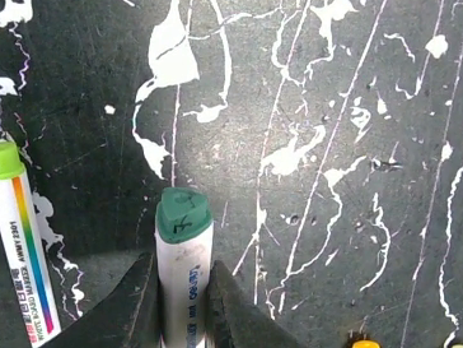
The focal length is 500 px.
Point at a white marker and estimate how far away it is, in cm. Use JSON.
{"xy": [5, 175], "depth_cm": 13.4}
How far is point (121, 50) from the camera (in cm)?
13.4
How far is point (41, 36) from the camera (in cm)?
12.9
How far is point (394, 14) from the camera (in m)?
0.141
